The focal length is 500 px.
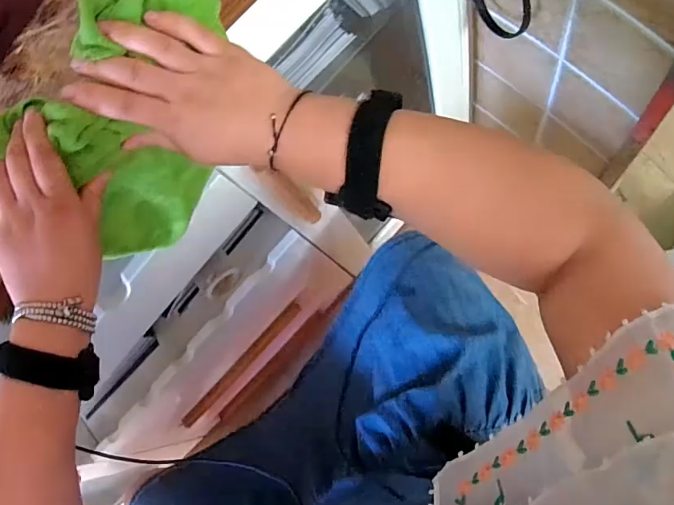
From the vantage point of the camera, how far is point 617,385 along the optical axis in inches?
8.29

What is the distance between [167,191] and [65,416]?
19.7 centimetres

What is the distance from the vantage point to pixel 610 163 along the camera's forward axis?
0.662 metres

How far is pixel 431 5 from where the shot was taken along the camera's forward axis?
1.743ft

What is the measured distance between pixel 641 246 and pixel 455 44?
1.626 feet

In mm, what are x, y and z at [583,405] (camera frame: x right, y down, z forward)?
(130, 76, 226)

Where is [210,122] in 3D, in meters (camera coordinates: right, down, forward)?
(-0.079, -0.084, 0.303)

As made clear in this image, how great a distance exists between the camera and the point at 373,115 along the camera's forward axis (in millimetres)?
293

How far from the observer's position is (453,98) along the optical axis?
775mm

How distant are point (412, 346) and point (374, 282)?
4.30 inches

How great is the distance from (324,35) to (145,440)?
0.679 meters

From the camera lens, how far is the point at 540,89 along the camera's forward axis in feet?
2.226

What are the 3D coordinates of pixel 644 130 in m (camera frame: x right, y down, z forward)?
(0.400, -0.161, 0.534)

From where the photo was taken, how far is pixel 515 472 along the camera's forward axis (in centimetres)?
24.6

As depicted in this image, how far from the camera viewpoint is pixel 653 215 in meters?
1.048

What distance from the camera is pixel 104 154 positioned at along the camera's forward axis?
1.004ft
